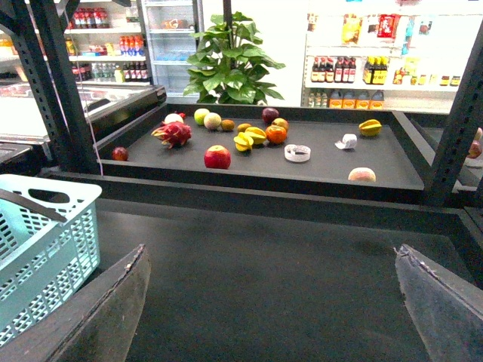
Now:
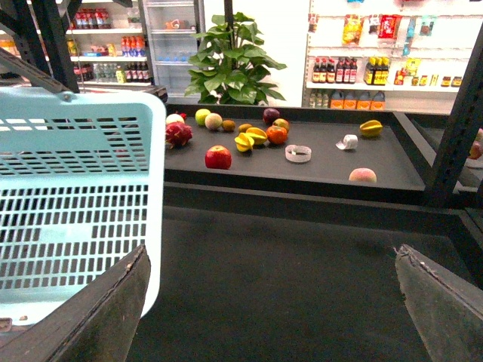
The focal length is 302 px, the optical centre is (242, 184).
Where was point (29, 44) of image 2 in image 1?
[26, 44]
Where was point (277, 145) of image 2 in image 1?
[276, 144]
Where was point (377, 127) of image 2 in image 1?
[376, 127]
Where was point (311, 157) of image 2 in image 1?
[310, 157]
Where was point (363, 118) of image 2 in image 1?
[362, 117]
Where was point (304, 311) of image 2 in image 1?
[304, 311]
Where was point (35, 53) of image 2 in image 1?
[34, 52]
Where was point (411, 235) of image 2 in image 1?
[411, 235]
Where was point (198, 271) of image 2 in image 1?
[198, 271]
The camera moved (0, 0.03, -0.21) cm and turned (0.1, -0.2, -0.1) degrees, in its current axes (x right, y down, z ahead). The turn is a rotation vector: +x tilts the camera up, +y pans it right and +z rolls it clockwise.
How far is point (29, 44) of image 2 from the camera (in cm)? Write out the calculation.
In image 1: (26, 44)
Lens distortion: small
Corrected for the turn = (26, 44) rotated by (-0.1, 0.2, 0.1) degrees = (28, 45)
Shift in x = 28 - 29 = -1 px, too small to triangulate
Depth by eye ≈ 77.2 cm
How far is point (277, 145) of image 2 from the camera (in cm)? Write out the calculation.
In image 1: (276, 144)
Lens distortion: small
Corrected for the turn = (276, 144) rotated by (-0.1, 0.2, 0.1) degrees = (277, 145)
Shift in x = 277 - 277 = 0 px, too small to triangulate
Depth by eye ≈ 128.4 cm
